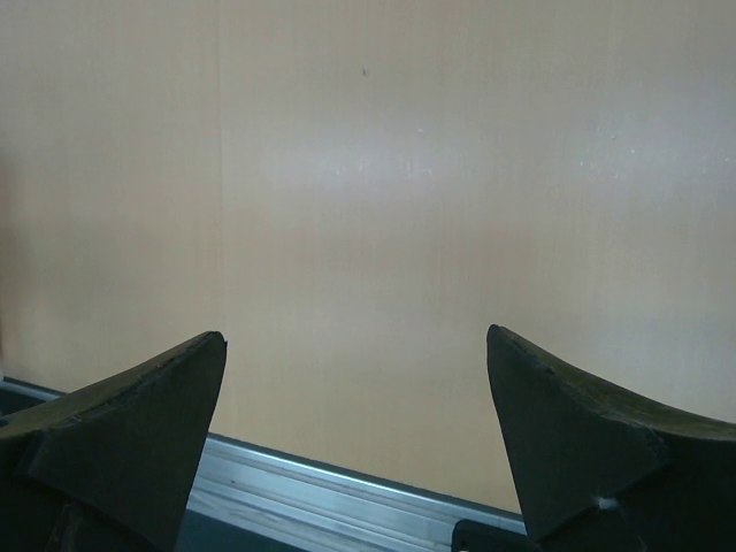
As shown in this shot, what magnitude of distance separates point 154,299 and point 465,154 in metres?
0.337

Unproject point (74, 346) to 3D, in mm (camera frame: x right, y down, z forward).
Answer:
(-342, 78, 520)

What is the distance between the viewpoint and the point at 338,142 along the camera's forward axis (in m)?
0.362

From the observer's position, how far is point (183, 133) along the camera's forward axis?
1.373 ft

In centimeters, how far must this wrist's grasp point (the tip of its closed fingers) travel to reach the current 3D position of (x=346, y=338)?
23.8

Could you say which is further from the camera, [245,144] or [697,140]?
[245,144]

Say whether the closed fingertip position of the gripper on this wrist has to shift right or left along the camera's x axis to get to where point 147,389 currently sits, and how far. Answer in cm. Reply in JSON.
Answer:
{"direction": "left", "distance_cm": 4.3}

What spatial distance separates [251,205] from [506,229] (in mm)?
219

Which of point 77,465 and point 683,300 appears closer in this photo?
point 77,465

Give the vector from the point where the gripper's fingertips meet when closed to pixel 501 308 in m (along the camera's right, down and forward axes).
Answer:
(0.102, 0.002, 0.184)

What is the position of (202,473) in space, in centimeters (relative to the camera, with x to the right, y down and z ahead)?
(-17.5, 20.3, 47.3)

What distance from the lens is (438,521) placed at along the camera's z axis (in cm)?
37.9

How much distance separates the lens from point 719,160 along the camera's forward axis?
0.271 meters

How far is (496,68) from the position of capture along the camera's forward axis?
1.018ft

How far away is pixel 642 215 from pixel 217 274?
1.142 ft

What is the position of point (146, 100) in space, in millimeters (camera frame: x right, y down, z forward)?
(-213, -170, 429)

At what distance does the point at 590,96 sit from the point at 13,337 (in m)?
0.675

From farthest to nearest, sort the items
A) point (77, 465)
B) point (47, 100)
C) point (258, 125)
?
point (47, 100) → point (258, 125) → point (77, 465)

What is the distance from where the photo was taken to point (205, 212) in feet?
1.382

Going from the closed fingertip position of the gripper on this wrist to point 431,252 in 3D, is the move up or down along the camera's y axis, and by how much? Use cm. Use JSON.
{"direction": "up", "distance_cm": 4.0}

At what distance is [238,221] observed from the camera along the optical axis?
409 mm

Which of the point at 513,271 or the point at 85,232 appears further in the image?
the point at 85,232

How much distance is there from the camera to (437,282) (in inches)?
13.70

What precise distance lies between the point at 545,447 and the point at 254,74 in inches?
14.84

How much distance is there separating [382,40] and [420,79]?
0.141 feet

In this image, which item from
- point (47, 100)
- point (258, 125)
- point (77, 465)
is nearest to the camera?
point (77, 465)

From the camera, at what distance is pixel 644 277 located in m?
0.295
